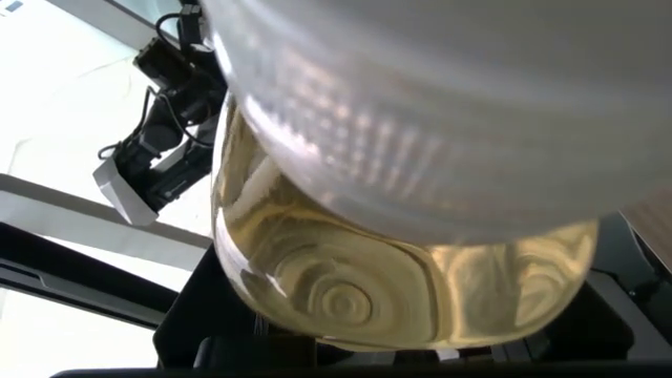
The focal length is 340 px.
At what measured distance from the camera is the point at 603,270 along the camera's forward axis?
93.1 centimetres

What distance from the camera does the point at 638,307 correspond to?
0.82 m

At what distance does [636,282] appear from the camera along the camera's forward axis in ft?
2.82

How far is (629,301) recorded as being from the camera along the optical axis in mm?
838
